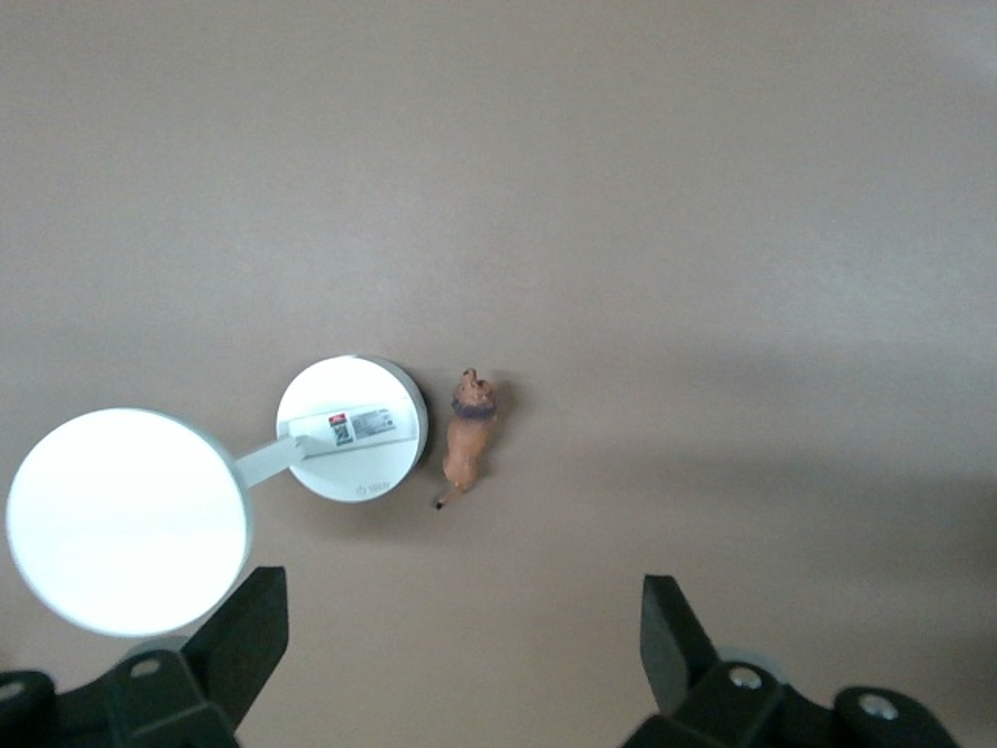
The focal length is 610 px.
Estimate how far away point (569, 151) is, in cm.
48.2
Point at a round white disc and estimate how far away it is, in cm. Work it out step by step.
Location: (130, 530)
Edge pixels: (128, 409), (128, 635)
Size in the image = 635 - 409 = 226 px
True size ≈ 11.6 cm
Depth = focal length × true size / size in the image = 610 × 11.6 / 226 = 31.3 cm
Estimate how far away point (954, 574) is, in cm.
49.5
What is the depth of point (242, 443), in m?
0.525
